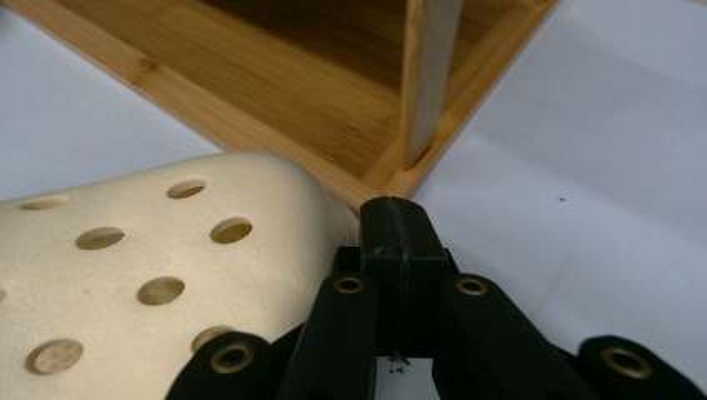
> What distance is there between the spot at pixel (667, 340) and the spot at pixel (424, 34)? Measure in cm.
About 13.2 cm, straight-line.
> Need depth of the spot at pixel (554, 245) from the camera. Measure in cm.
I'd say 14.3 cm.
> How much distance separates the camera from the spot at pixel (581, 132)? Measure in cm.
The depth is 16.7 cm.
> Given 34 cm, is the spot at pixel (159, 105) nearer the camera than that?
Yes
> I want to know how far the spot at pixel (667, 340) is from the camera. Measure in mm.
About 124 mm.
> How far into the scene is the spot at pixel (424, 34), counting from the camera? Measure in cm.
It's roughly 9.9 cm from the lens.
